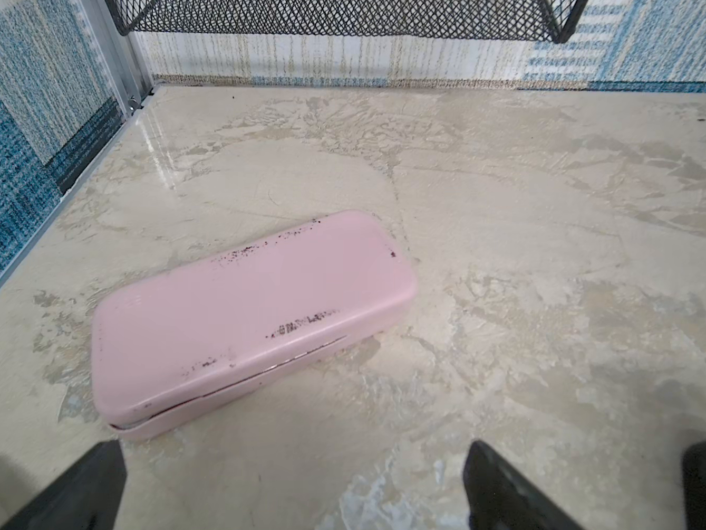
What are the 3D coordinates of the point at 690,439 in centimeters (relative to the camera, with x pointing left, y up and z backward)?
(-14.2, -7.1, -18.5)

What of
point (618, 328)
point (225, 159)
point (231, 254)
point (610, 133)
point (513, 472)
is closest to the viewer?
point (513, 472)

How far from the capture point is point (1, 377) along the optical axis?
16.3 centimetres

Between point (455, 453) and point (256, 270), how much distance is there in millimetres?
123

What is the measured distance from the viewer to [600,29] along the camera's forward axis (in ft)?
1.245

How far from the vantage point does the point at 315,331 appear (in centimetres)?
16.5

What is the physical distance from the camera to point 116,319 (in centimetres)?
15.8

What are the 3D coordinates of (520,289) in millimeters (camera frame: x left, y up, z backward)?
(-94, -13, -228)

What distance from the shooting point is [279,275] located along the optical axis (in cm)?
18.1

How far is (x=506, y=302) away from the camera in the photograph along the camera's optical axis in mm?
222

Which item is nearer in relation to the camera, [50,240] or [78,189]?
[50,240]

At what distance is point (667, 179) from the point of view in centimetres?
29.9

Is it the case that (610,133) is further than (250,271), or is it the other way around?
(610,133)

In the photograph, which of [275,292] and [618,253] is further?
[618,253]

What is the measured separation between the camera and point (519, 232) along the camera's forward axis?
257 mm

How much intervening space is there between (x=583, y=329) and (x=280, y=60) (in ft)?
1.189

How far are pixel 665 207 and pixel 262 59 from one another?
37.2 cm

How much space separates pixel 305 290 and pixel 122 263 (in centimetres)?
13.7

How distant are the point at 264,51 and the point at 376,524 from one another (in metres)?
0.409

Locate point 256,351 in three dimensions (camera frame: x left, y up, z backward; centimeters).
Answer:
(4.5, -3.6, -15.6)

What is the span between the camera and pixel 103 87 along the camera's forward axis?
0.363 meters

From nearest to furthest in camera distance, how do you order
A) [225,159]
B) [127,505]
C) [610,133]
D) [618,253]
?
[127,505] < [618,253] < [225,159] < [610,133]
